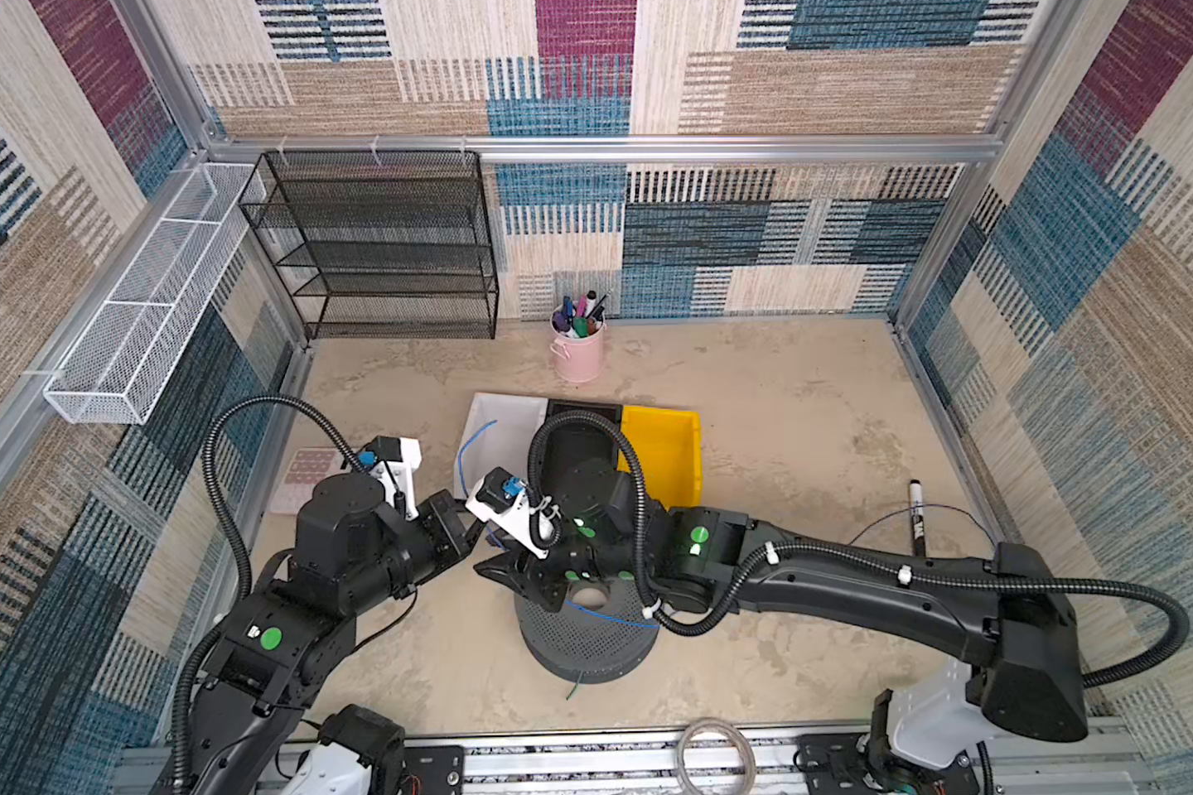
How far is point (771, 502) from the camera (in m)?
0.982
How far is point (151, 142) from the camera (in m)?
0.859
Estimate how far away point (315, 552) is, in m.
0.485
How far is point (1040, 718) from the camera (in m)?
0.443
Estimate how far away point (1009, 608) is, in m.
0.483
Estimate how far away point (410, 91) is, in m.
0.914
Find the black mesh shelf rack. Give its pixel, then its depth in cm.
(371, 244), 112.8 cm
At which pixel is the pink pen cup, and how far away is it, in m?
(577, 360), 1.095 m
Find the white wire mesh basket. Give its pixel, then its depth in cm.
(117, 372), 71.2 cm
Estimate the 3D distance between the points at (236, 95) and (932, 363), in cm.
126.6
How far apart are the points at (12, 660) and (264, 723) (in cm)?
39.4
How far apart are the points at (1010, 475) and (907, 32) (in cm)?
68.1
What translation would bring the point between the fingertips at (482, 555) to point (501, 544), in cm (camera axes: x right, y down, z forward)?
2.0, -1.0, 0.6
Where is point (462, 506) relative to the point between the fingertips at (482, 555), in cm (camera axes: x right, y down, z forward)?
-0.6, -6.9, -8.2
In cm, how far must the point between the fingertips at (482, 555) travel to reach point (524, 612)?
16.9
